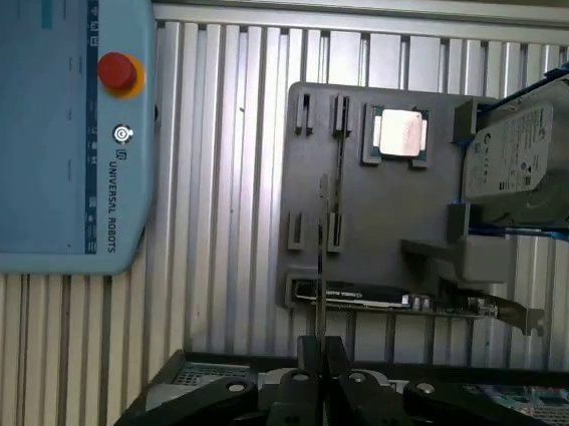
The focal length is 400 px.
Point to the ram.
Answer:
[320,246]

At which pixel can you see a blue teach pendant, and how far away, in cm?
(59,123), 35.0 cm

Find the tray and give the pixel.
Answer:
(390, 224)

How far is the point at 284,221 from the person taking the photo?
0.381m

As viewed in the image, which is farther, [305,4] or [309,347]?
[305,4]

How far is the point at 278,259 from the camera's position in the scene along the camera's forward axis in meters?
0.378

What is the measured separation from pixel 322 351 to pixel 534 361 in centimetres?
36.3

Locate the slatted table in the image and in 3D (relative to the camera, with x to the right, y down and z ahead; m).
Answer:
[220,314], at (-0.063, 0.099, 0.383)

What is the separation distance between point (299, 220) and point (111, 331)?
21.2 cm

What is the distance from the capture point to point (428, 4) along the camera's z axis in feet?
1.294

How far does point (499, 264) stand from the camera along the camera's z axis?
241 mm

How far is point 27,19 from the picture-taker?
352 mm

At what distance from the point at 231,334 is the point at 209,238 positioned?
9.7 cm

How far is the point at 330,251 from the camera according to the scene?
1.165 ft

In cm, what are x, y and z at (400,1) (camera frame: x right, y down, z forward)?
(11.5, -20.9, 39.4)

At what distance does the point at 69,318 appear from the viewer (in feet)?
1.253

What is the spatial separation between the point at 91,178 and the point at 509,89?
1.339 ft

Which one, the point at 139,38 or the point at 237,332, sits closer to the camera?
the point at 139,38

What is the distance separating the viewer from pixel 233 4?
395 millimetres

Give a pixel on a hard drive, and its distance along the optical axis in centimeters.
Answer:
(531, 164), 27.5 centimeters

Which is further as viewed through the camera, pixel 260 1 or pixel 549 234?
pixel 260 1

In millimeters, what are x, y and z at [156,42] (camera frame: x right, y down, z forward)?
(-126, -167, 392)
